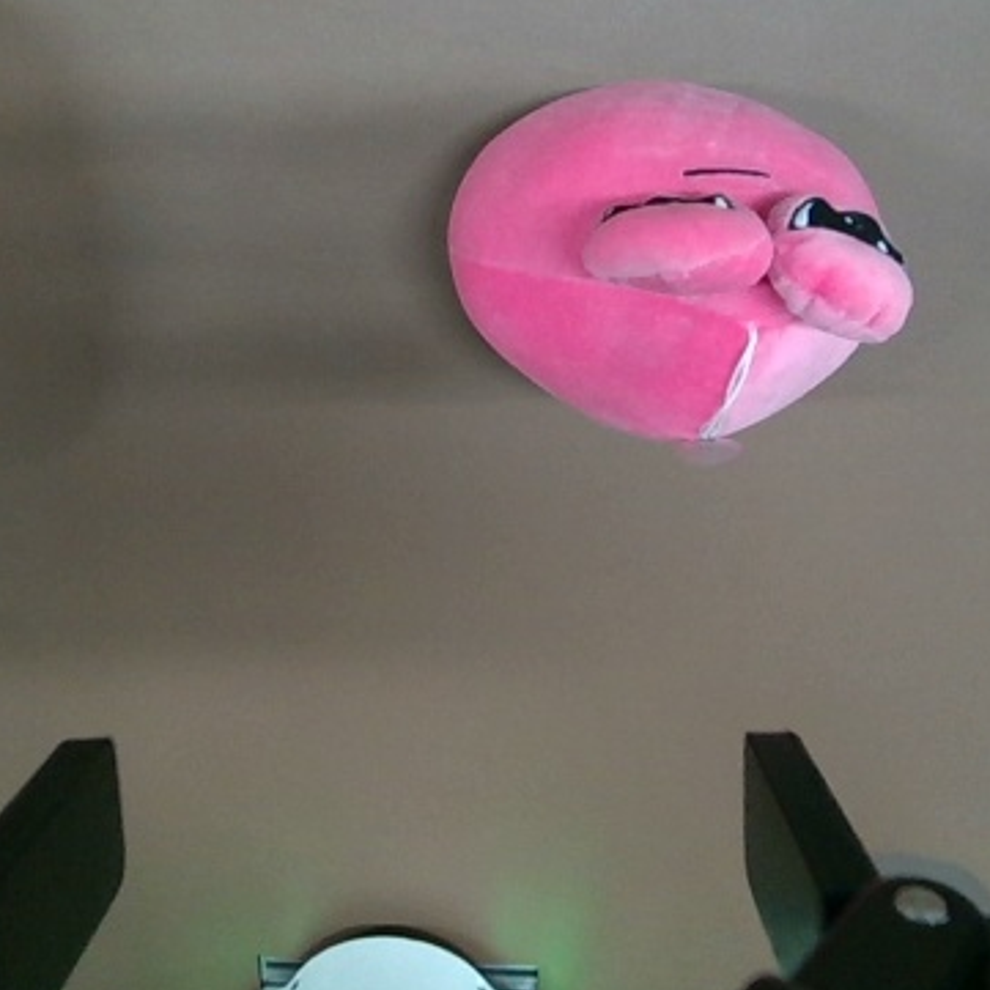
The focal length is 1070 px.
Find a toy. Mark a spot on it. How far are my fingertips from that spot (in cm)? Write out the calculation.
Where the fingertips would meet: at (433, 755), depth ~ 16.4 cm
Toy: at (675, 256), depth ~ 33.1 cm
Forward = object depth - fingertip depth = 33.1 - 16.4 = 16.7 cm
Right of the fingertips ~ 6.5 cm
Down from the fingertips ~ -9.5 cm
Total distance = sqrt(forward**2 + right**2 + down**2) = sqrt(16.7**2 + 6.5**2 + (-9.5)**2) = 20.3 cm
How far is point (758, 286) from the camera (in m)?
0.371
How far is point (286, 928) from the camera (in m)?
0.679
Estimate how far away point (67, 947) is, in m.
0.129
